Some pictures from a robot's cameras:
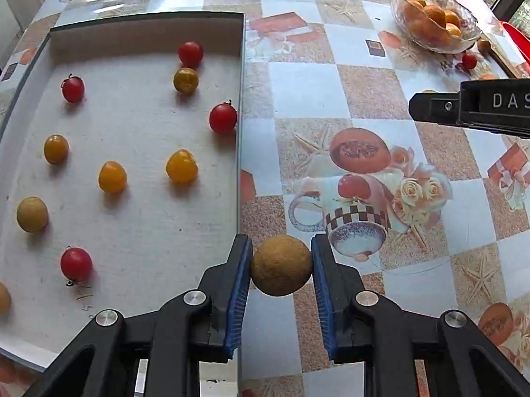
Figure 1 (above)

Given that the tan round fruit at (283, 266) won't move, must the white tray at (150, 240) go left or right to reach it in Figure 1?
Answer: right
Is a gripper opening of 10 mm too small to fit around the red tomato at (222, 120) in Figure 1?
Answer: yes
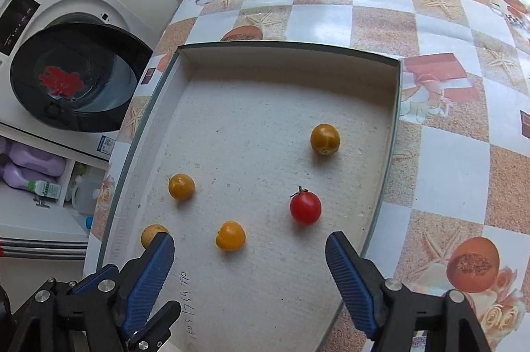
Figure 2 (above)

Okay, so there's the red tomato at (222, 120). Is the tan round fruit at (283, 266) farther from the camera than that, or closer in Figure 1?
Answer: closer
